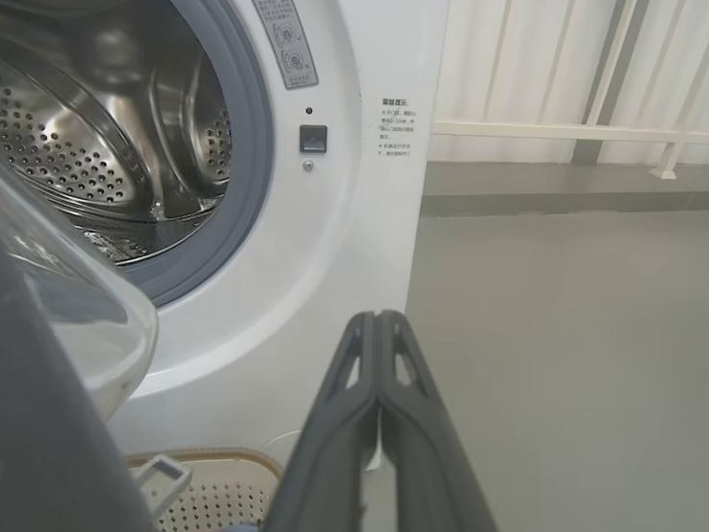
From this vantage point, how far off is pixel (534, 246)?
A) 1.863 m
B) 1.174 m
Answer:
B
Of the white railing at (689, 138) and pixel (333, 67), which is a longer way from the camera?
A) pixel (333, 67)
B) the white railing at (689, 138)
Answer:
B
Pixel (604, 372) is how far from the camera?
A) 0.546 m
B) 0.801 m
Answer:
B
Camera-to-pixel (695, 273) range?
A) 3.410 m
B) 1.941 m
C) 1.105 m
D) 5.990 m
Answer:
C
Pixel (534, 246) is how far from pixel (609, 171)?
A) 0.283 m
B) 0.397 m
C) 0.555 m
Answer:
C
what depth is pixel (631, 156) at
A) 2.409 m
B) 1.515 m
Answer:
B
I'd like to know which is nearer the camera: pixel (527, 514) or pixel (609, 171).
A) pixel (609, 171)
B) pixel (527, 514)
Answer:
B
